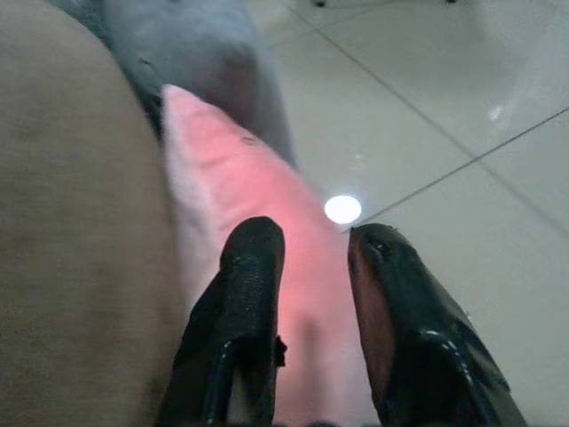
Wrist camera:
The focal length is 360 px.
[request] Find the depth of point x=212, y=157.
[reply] 9.6 inches
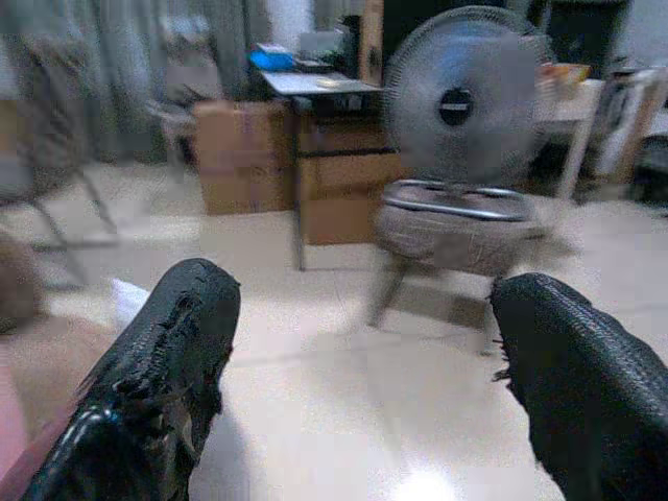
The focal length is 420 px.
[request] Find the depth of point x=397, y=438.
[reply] 40.7 inches
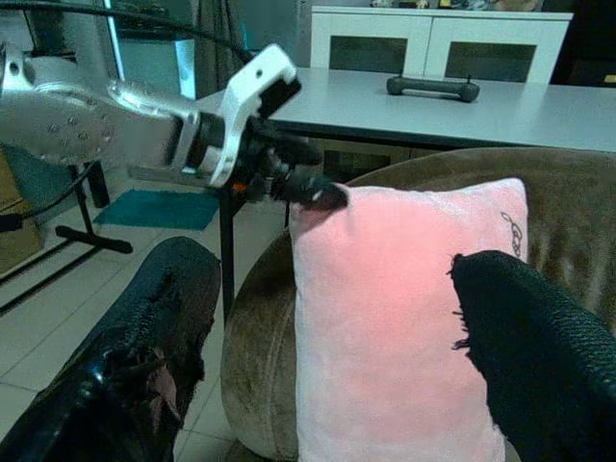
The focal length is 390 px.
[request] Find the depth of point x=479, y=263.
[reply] 3.8 inches
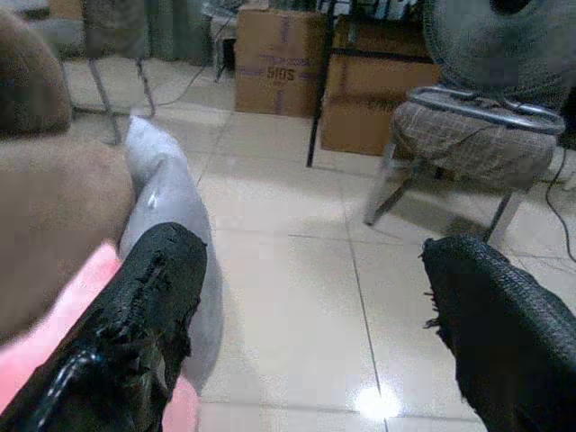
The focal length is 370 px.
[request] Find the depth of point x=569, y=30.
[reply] 33.8 inches
